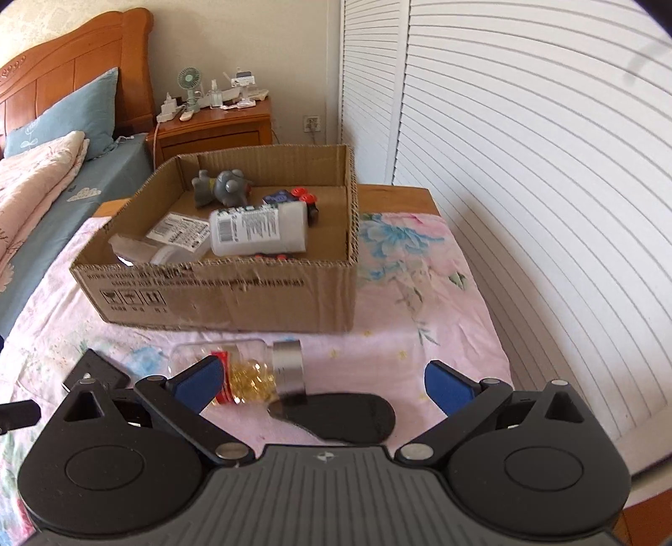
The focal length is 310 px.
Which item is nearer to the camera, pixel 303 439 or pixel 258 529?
pixel 258 529

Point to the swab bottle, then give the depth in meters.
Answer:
(261, 233), 0.255 meters

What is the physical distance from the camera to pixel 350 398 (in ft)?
0.681

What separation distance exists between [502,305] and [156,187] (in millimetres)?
513

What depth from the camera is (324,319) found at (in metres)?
0.240

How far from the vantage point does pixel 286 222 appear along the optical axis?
9.94 inches

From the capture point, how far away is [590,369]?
25.2cm

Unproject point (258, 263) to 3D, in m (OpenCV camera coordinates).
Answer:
(-0.044, -0.016, 0.203)

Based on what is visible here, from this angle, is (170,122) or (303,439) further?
(170,122)

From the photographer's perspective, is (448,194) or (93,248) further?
(448,194)

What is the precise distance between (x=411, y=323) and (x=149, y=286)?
0.219 m

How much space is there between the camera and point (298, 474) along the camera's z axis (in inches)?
1.92

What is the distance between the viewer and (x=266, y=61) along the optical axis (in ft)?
3.668

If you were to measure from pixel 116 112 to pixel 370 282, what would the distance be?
1329mm

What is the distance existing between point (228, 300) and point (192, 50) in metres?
1.395

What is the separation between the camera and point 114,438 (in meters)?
0.050

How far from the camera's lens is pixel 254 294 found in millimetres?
222

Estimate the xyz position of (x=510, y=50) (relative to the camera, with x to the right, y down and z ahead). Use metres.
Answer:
(0.241, -0.313, 0.267)

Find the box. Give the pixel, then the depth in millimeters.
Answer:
(235,294), 223 millimeters
